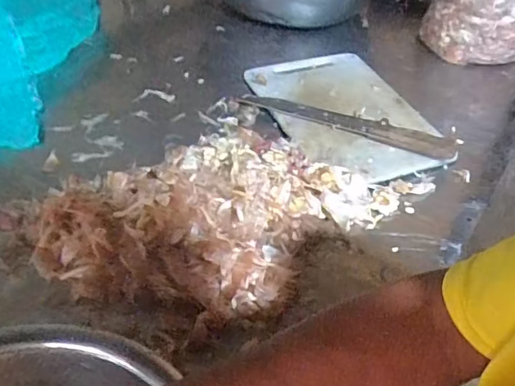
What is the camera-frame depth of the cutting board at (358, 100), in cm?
82.9
